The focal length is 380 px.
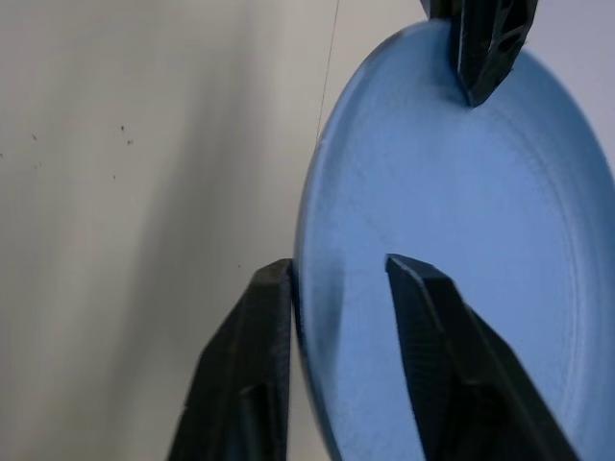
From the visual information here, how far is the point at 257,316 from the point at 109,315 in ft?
0.454

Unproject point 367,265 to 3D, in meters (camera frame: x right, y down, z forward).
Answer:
(0.020, 0.011, 0.116)

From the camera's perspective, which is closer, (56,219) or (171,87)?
(56,219)

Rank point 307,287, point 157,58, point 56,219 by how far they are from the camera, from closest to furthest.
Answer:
point 307,287 < point 56,219 < point 157,58

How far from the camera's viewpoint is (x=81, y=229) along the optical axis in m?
0.174

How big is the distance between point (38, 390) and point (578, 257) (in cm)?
25.0

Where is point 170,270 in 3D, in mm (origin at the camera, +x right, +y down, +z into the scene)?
(-73, 22, 208)

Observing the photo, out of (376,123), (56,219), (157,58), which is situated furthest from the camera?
(157,58)

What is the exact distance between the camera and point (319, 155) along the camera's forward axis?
0.099 metres

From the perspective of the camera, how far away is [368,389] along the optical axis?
0.107m

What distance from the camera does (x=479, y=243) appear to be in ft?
0.516

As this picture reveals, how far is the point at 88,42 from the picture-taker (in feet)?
0.612

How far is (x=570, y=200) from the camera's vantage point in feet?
0.585

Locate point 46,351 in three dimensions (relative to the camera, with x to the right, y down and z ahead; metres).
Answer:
(-0.107, 0.050, 0.156)

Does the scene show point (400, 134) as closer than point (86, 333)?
Yes

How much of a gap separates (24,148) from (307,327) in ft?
0.496

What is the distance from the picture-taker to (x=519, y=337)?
16.4 cm

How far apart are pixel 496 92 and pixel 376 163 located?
7.4cm

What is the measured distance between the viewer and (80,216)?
0.174m

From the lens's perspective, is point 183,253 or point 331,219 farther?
point 183,253

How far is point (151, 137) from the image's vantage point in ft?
0.682

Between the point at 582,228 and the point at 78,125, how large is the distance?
245 mm

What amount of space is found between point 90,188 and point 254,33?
0.571 feet
